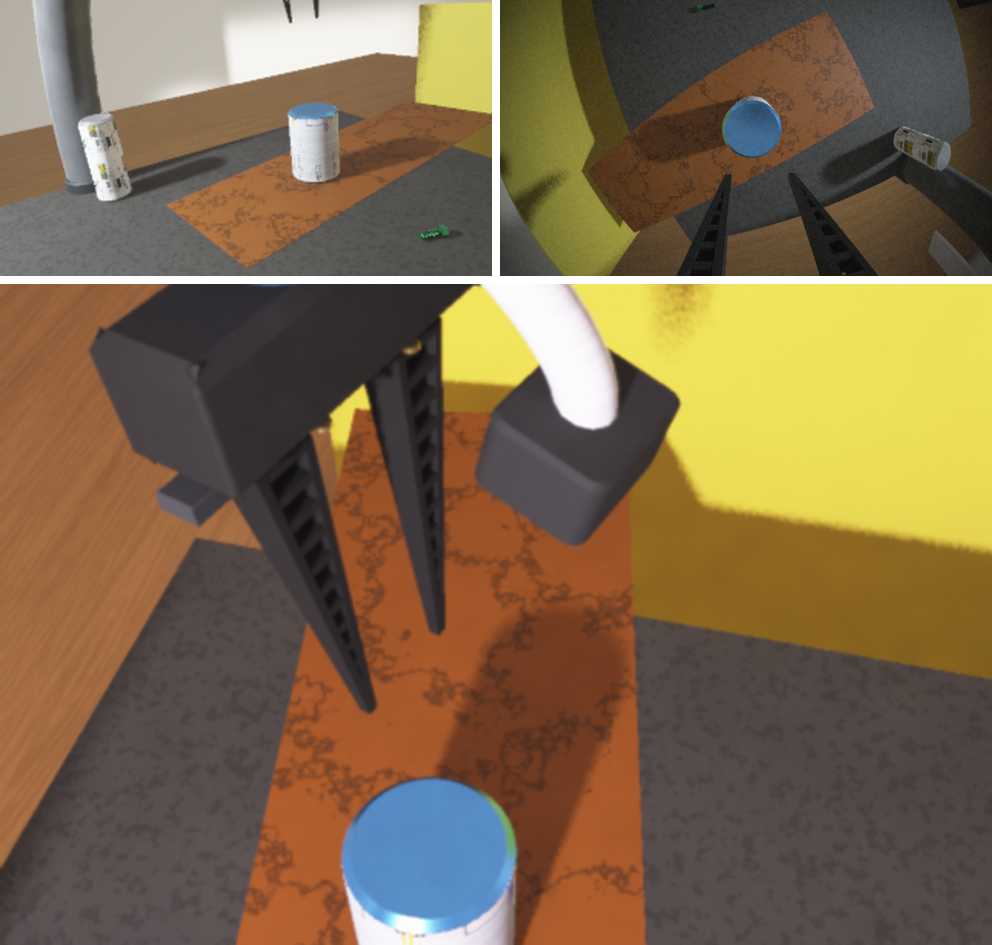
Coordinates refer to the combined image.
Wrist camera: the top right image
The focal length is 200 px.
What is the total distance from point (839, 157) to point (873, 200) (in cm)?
144.0

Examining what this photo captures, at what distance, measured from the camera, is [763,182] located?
381 mm

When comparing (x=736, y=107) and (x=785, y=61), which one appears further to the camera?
(x=785, y=61)

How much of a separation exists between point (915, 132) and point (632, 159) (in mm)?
585

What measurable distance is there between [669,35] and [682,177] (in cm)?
27.7

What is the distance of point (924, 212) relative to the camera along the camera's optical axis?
56.20 inches

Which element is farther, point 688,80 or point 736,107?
point 688,80

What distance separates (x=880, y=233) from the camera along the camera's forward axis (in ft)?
4.867

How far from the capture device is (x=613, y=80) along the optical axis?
33.7 centimetres

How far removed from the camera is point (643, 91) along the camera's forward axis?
1.121 feet

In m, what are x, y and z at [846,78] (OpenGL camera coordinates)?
(0.185, 0.111, -0.322)

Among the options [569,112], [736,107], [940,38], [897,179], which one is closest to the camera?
[736,107]

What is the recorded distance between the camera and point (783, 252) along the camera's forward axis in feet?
5.052

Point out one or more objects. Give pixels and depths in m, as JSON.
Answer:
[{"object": "can", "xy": [751, 127], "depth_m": 0.241}, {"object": "bolt", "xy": [704, 6], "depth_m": 0.291}]

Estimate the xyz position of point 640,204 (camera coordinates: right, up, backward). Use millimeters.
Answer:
(-250, -157, -409)

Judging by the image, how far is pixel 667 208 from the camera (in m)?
0.407

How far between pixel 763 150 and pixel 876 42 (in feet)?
1.025

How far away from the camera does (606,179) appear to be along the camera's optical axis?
397 mm
